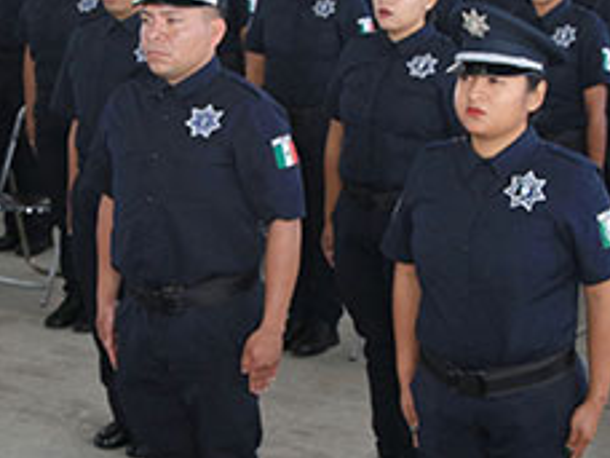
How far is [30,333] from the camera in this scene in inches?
272

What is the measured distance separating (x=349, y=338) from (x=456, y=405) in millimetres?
3585

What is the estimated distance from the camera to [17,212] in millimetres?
7534

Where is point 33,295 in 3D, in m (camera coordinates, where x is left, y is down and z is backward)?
(1.46, 0.36, -7.56)

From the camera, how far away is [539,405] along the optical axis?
3226mm

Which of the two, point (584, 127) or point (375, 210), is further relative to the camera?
point (584, 127)

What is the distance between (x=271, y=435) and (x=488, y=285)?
255cm

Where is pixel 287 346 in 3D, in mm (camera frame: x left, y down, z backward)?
(83, 555, -6698)

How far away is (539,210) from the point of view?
3178 millimetres

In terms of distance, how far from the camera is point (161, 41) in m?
3.65

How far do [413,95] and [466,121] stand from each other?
4.57ft

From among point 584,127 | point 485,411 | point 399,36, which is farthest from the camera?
point 584,127

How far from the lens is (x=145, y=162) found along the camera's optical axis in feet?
12.1

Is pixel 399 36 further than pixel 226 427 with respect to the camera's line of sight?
Yes

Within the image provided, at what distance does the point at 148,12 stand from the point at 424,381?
3.89 feet

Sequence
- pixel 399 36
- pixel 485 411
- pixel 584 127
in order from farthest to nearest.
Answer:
pixel 584 127 > pixel 399 36 > pixel 485 411

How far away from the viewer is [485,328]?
3216 mm

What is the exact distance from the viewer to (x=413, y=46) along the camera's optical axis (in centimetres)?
464

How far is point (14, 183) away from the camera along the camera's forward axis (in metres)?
8.65

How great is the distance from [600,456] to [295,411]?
49.0 inches

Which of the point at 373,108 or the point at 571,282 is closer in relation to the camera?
the point at 571,282

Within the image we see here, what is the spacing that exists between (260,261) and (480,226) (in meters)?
0.80

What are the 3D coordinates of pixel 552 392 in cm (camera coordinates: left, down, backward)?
(-56, 37, -326)
